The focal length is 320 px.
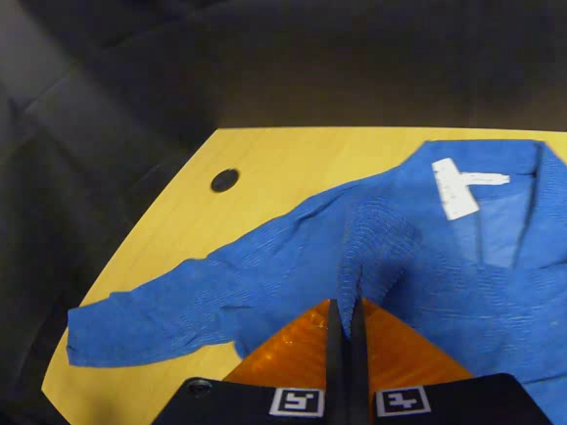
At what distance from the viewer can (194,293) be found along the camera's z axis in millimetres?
363

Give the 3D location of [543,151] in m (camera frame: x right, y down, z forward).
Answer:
(0.294, -0.070, 0.262)

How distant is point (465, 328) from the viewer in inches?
7.80

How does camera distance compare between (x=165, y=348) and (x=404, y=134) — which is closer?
(x=165, y=348)

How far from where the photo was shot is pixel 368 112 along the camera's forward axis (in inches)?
15.83

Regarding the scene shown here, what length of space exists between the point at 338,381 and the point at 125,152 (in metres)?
0.72

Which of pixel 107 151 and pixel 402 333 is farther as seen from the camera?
pixel 107 151

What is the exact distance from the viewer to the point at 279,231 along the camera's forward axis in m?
0.37

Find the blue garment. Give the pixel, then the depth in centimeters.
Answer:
[550, 302], 18.0 centimeters

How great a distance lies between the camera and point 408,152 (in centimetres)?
37.5

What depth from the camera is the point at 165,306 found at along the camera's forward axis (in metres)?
0.36

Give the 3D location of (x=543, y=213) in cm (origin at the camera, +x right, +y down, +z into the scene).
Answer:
(25.6, 1.2, 23.4)

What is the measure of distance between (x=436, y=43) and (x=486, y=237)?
0.24 meters

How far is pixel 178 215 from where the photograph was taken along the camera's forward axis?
47.4cm

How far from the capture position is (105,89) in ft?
1.79

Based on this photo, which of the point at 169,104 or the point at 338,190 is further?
the point at 169,104

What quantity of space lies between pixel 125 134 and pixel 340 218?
1.808 ft

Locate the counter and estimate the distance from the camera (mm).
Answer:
(199,223), 444 mm

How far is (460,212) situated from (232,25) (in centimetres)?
37.7
